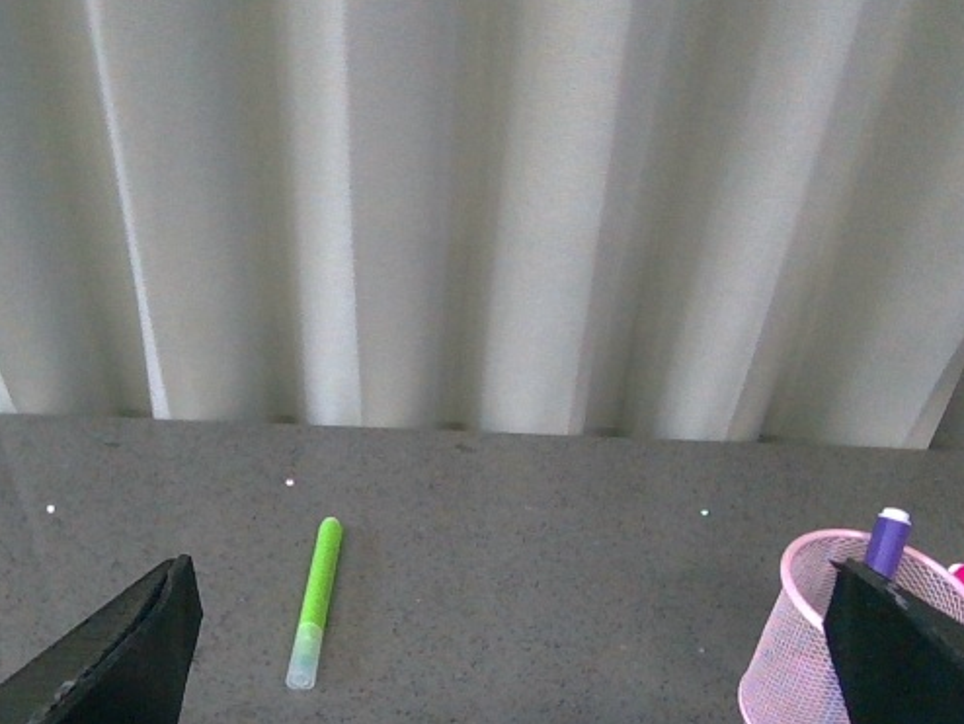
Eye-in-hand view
The purple pen at (892, 527) left of the gripper? (Y/N)
N
How far is the purple pen at (892, 527) from me, looking through this camera? Answer in cm.
38.5 cm
